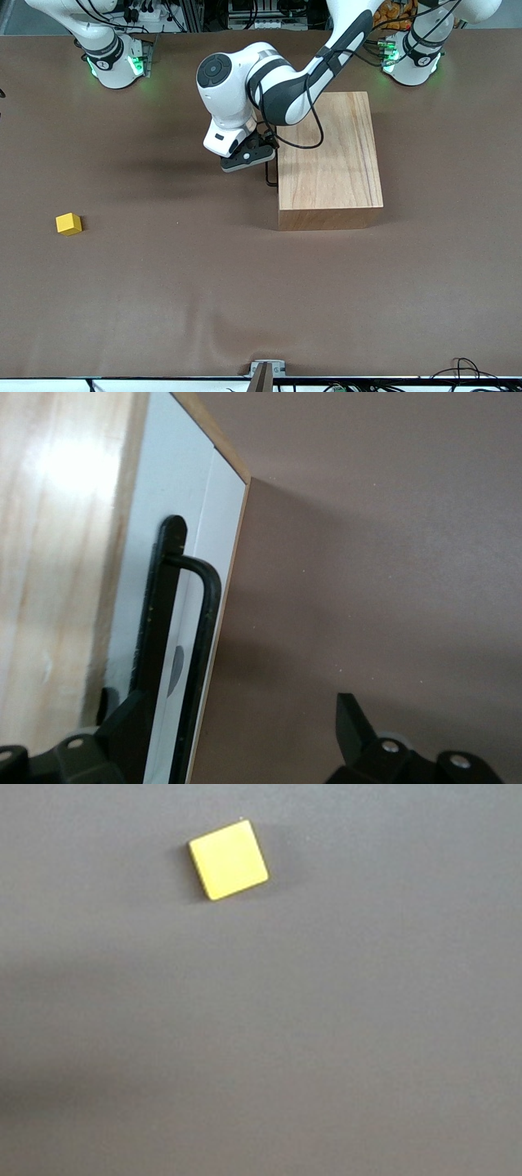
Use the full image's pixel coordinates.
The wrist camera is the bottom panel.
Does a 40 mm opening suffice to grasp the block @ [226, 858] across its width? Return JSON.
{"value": false}
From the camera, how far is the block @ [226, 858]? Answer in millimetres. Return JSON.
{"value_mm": 559}
